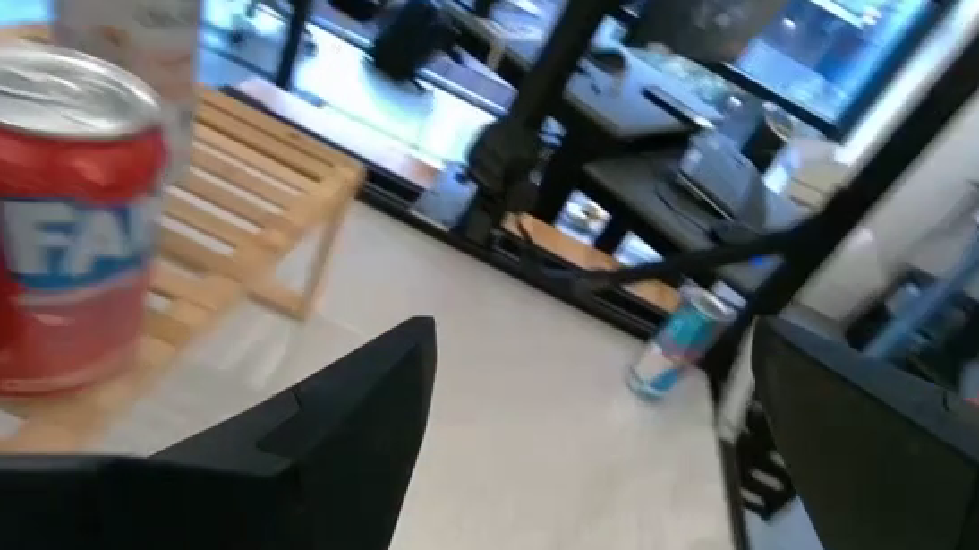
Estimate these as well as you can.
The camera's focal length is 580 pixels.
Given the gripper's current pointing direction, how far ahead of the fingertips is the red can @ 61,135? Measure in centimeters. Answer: 7.2 cm.
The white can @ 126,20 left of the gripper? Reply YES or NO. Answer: YES.
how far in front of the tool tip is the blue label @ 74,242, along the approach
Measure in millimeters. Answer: 76 mm.
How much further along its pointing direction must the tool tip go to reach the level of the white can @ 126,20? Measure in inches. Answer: 5.8 in.
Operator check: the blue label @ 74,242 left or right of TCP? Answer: Left.
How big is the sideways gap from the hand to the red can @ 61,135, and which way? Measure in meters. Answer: 0.151 m left.
